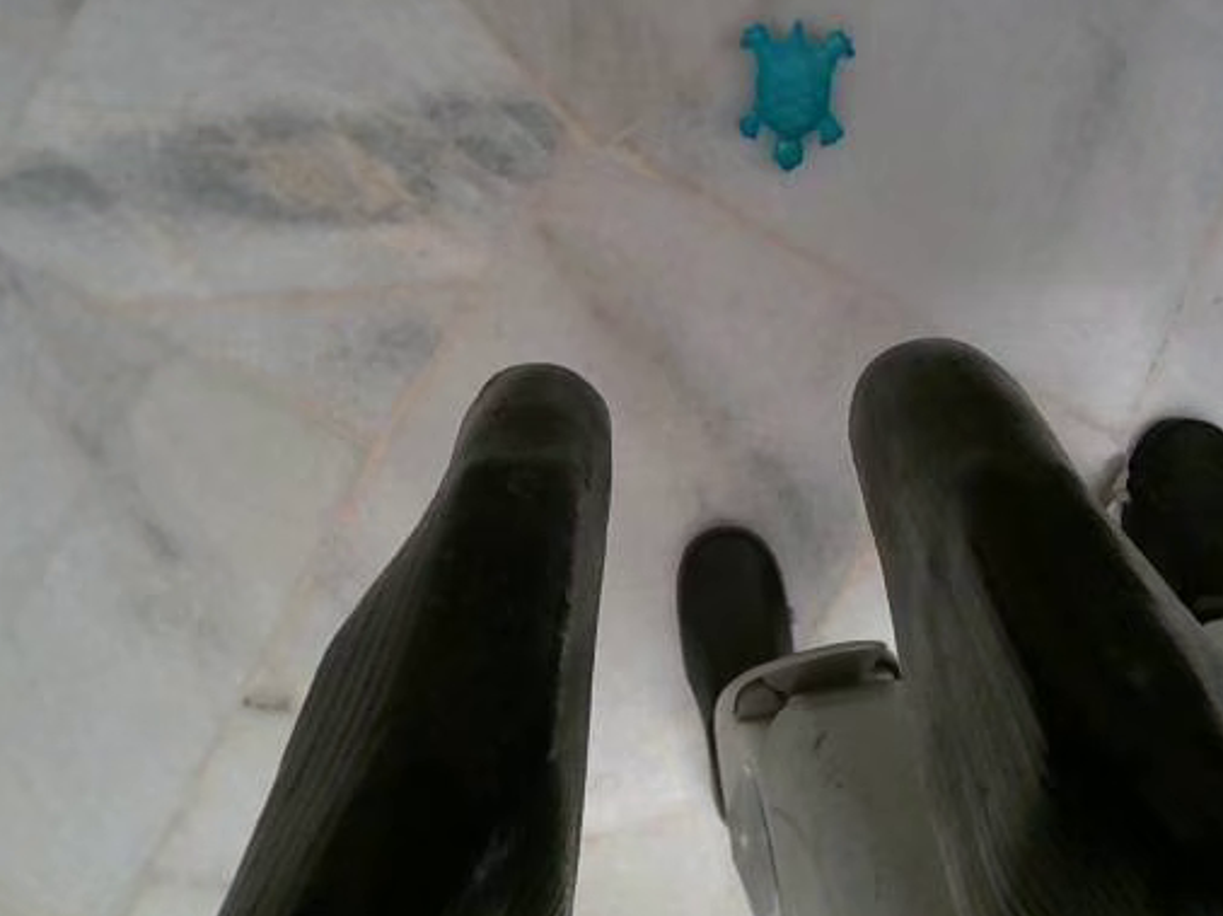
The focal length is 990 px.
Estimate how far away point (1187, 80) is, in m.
0.630
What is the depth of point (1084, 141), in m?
0.629
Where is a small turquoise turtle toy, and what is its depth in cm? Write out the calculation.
Location: (793, 85)
Endpoints: (796, 22), (796, 165)
Apparent size = 165 - 22 = 143 px
Real size ≈ 8.9 cm
Distance = focal length * real size / apparent size = 990 * 8.9 / 143 = 61.6 cm
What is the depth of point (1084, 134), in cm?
62.9
